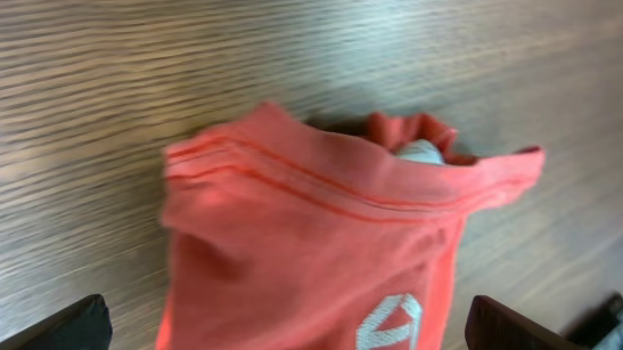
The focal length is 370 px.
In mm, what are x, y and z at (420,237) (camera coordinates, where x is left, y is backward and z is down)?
(-48, -165, 28)

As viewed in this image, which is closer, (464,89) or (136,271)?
(136,271)

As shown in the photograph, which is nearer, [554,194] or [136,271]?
[136,271]

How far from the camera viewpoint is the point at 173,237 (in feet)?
0.49

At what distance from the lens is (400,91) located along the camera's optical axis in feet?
0.66

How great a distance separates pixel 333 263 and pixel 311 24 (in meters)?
0.10

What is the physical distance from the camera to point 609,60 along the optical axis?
310 millimetres

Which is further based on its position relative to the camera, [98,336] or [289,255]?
[289,255]

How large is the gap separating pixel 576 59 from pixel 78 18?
1.055ft

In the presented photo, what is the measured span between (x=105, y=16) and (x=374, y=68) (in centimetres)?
12.0

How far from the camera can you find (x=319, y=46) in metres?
0.17

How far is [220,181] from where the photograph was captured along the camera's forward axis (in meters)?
0.14

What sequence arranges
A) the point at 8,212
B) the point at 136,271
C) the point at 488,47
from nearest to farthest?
the point at 8,212
the point at 136,271
the point at 488,47

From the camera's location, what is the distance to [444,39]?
206 mm

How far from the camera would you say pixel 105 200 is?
136 mm

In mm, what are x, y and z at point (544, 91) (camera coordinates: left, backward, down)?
(-167, -274, -59)

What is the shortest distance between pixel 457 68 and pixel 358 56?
0.07m

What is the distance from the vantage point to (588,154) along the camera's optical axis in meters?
0.34

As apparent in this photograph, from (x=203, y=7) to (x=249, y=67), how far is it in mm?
28

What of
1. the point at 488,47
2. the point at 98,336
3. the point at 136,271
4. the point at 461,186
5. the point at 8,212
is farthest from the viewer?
the point at 488,47

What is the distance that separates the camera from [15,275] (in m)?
0.13

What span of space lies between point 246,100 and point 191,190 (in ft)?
0.14

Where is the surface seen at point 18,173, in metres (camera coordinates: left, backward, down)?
(0.099, -0.119, 0.000)
